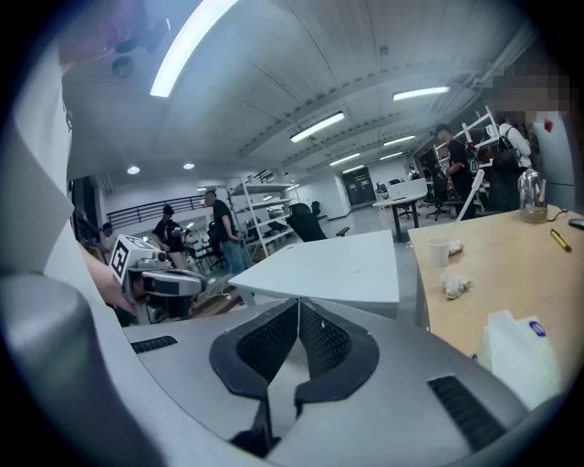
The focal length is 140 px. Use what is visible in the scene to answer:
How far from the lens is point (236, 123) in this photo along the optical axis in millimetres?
2038

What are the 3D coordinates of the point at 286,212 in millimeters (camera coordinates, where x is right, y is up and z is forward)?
(-353, 641, 4324)

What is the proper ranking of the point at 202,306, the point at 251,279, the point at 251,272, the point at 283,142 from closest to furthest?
the point at 251,279
the point at 251,272
the point at 202,306
the point at 283,142

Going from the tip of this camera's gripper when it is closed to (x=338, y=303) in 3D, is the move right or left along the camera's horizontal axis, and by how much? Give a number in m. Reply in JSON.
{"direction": "right", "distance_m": 0.116}

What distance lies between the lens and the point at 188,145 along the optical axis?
2045 millimetres

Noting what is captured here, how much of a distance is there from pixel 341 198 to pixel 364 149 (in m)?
2.09

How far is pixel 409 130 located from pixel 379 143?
3.847ft

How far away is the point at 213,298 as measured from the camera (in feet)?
6.13

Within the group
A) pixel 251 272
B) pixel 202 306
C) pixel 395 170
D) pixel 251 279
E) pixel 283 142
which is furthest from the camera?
pixel 395 170

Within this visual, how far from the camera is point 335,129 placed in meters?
3.13

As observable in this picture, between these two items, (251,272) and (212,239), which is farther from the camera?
(212,239)

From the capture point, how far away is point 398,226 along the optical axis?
2.05 m

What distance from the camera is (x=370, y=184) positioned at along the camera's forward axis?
495.5 centimetres

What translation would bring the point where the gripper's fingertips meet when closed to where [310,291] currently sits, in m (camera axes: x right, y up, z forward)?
(0.047, -0.133, 0.314)

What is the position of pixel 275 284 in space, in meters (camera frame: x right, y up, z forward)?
(-0.094, -0.208, 0.542)

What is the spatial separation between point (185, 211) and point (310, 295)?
547.3cm

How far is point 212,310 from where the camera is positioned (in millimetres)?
1644

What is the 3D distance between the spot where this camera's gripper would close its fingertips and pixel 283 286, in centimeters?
42.5

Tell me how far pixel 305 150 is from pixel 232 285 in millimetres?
4502

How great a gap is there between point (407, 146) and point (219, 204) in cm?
636.8

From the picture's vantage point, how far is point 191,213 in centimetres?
414.8

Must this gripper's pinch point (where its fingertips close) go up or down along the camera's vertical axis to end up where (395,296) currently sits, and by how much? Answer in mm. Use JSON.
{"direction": "down", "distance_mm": 95}

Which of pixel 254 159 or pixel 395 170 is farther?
pixel 395 170

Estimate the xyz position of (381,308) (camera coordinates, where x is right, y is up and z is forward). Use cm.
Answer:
(19.7, -17.8, 27.2)

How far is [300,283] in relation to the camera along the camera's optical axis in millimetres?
490

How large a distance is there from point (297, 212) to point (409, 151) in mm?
5680
